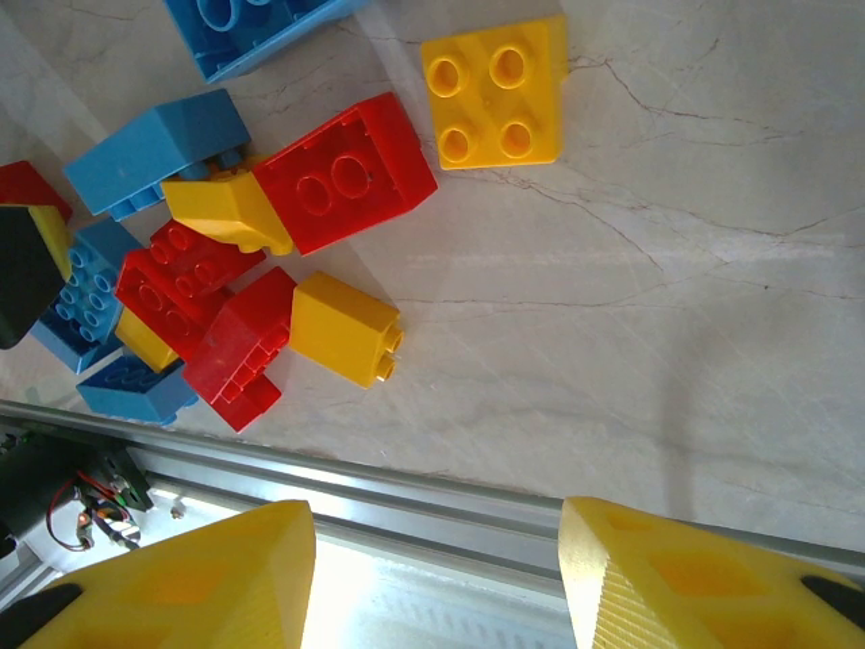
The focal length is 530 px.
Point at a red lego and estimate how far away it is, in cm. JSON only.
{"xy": [358, 172], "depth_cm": 15.5}
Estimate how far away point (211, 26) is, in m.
0.147
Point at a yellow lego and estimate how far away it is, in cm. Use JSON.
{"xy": [349, 331], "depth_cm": 19.8}
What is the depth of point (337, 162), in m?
0.154
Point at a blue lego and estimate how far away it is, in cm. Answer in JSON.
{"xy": [184, 134], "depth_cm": 16.7}
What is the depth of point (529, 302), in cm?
17.6
